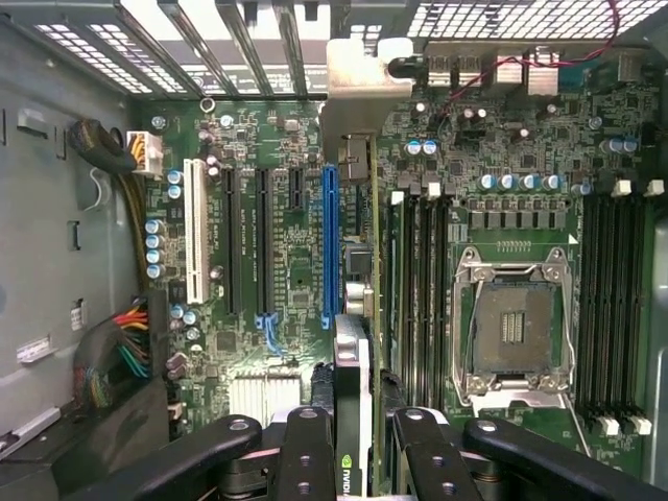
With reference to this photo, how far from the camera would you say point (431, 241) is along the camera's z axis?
0.257 metres

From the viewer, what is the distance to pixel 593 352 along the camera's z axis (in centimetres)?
26.3

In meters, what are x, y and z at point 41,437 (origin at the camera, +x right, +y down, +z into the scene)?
(-0.118, 0.074, 0.164)

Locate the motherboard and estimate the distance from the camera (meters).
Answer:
(282, 124), 0.251 meters

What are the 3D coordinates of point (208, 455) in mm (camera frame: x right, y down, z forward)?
(-26, 42, 86)

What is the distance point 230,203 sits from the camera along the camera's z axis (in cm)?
25.1

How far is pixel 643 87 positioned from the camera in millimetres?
253

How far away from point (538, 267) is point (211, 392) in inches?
8.74

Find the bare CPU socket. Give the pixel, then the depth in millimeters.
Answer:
(516, 329), 261 millimeters

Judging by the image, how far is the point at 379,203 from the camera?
0.256m

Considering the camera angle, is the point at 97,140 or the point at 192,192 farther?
the point at 192,192

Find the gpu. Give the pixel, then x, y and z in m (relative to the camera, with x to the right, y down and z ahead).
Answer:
[353,355], at (0.007, 0.033, 0.136)

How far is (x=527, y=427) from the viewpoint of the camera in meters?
0.268

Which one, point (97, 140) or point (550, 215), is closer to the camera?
point (97, 140)

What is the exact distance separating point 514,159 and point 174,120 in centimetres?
21.1

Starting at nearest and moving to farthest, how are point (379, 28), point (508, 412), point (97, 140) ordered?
point (379, 28) < point (97, 140) < point (508, 412)

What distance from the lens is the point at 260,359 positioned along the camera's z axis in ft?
0.857

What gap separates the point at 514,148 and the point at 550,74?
0.046 meters

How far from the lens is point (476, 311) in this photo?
259mm

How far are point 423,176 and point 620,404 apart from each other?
0.642ft
